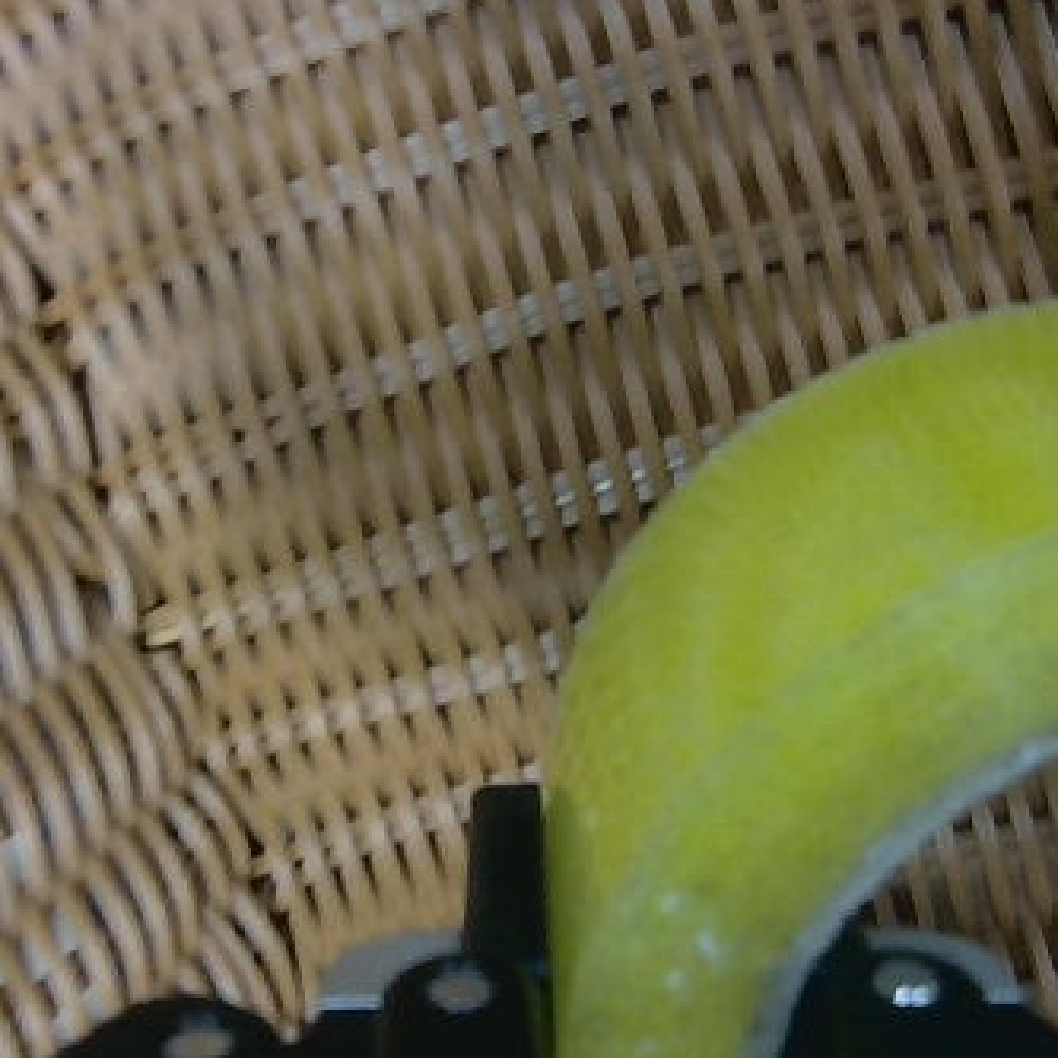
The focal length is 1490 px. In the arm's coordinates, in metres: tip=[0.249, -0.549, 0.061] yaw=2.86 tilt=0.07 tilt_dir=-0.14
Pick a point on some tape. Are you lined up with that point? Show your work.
Tape: pixel (1050, 532)
Spot straight below the gripper: (641, 873)
Error right in the picture ≈ 0.029 m
Error up in the picture ≈ 0.049 m
Picture right, in the arm's axes = (cos(yaw), sin(yaw)) = (cos(2.86), sin(2.86)) = (-0.961, 0.278)
Picture up, in the arm's axes = (-sin(yaw), cos(yaw)) = (-0.278, -0.961)
Move = error right · picture right + error up · picture up = 0.029 · (-0.961, 0.278) + 0.049 · (-0.278, -0.961) = (-0.041, -0.039) m
Target = tip + move = (0.249, -0.549) + (-0.041, -0.039) = (0.208, -0.588) m
Distance to move = √((-0.041)² + (-0.039)²) = 0.057 m
Lined up (within 0.02 m)? 0.057 ≥ 0.02, so no
